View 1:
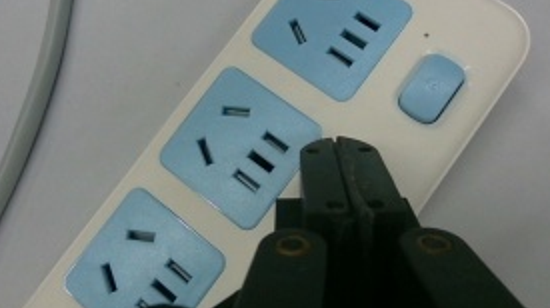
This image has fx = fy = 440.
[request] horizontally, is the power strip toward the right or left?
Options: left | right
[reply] right
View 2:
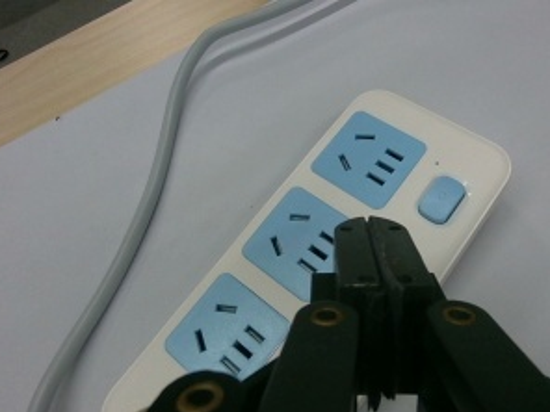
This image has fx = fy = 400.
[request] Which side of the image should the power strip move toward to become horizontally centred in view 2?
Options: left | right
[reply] left
